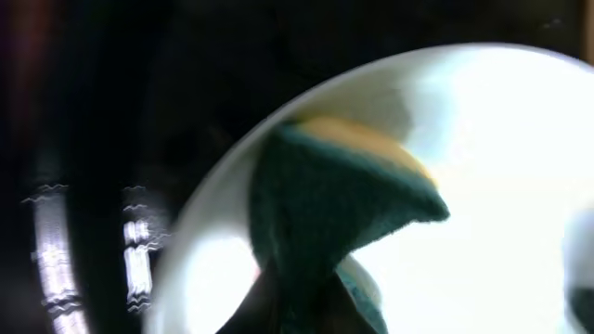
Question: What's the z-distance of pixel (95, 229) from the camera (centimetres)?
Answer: 9.5 centimetres

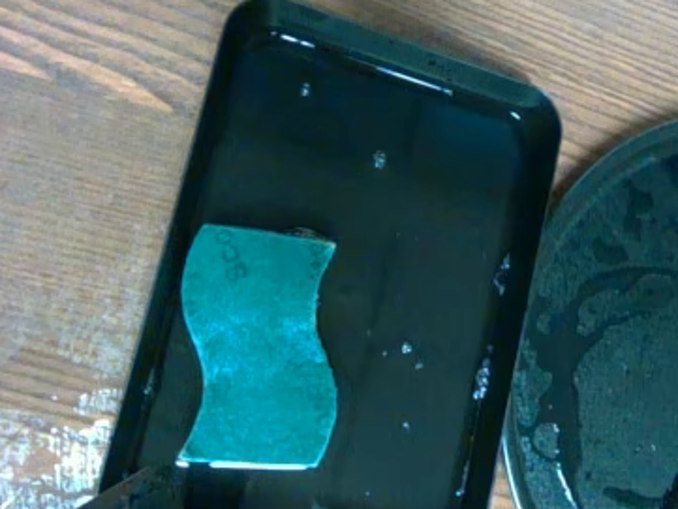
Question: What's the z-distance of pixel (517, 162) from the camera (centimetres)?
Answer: 36.1 centimetres

